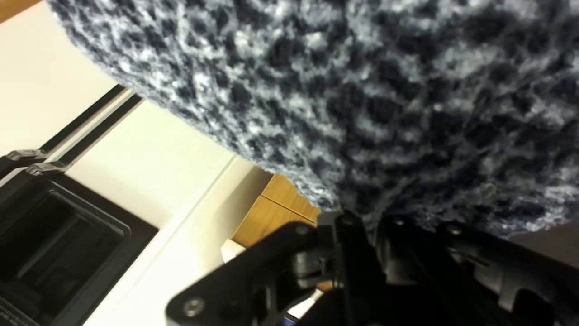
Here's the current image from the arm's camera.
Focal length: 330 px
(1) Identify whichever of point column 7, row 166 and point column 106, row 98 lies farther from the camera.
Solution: point column 106, row 98
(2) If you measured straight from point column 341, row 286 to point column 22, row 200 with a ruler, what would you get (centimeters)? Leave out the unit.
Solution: 82.8
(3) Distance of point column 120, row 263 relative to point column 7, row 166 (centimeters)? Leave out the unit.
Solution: 32.2
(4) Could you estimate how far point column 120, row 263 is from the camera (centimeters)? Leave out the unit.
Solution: 65.1
